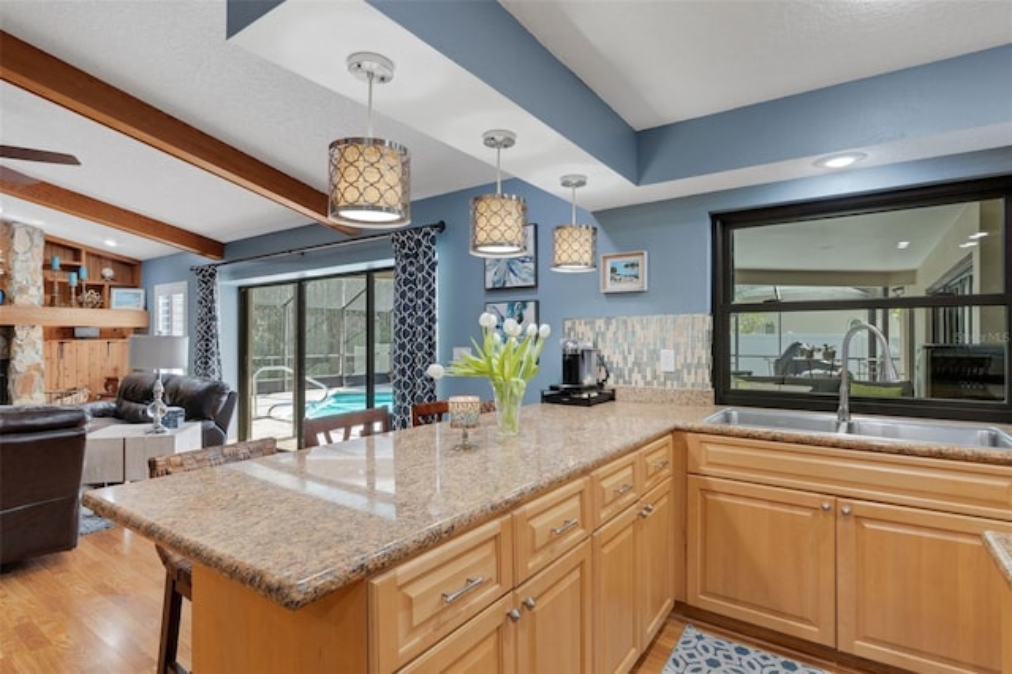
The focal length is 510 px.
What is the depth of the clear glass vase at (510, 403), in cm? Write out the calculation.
Endpoints: (509, 380), (515, 434)
Real size ≈ 20.5 cm
Size in pixels = √((515 - 509)² + (434 - 380)²) = 54 px
Distance from the camera = focal length · real size / size in pixels = 510 · 20.5 / 54 = 193.6 cm
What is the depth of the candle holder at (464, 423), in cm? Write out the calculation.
Endpoints: (464, 395), (464, 449)
Real size ≈ 18.3 cm
Size in pixels = 449 - 395 = 54 px
Distance from the camera = focal length · real size / size in pixels = 510 · 18.3 / 54 = 172.8 cm
